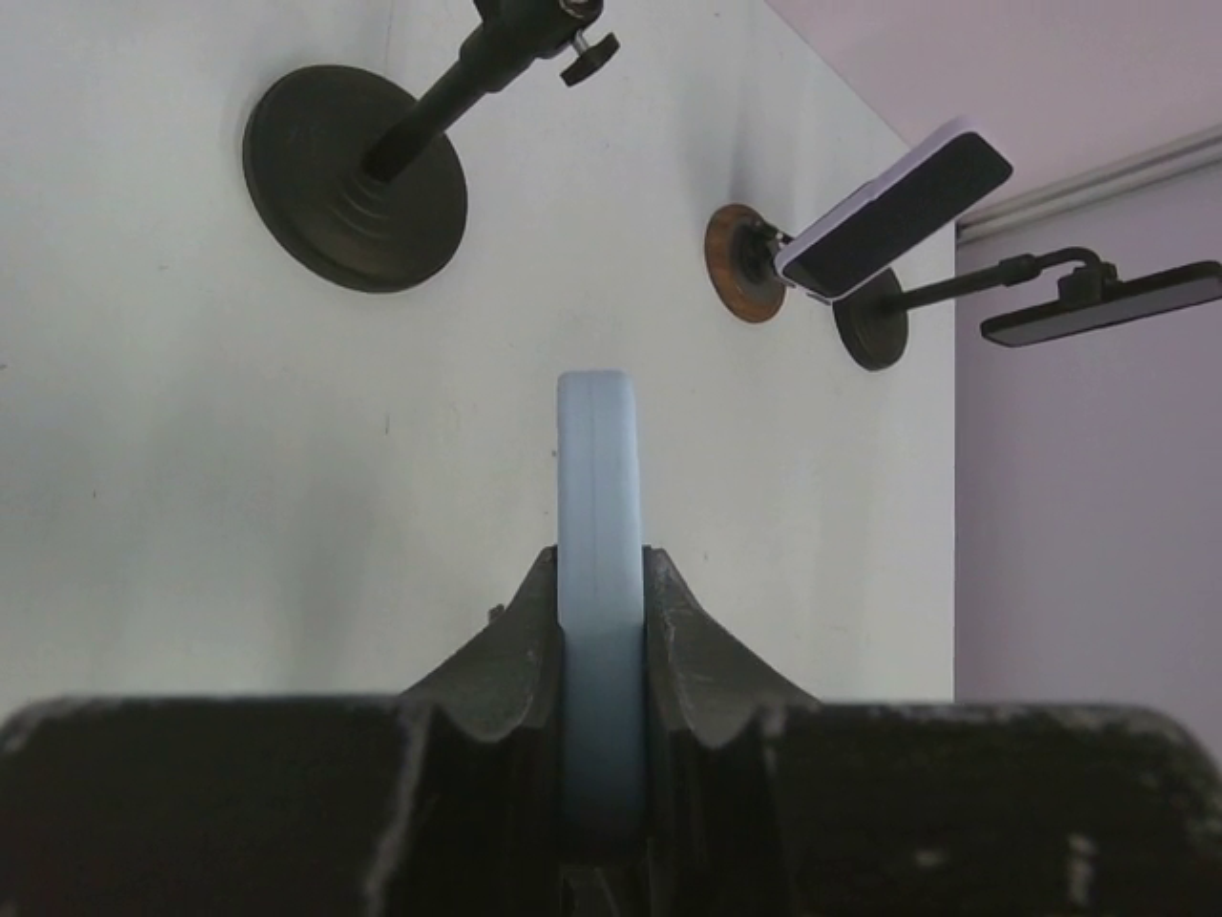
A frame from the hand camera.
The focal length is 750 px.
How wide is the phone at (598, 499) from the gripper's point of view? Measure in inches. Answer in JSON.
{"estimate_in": 0.5}
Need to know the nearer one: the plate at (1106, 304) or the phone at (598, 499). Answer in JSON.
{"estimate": "phone"}
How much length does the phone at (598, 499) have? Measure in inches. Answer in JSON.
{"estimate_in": 2.7}
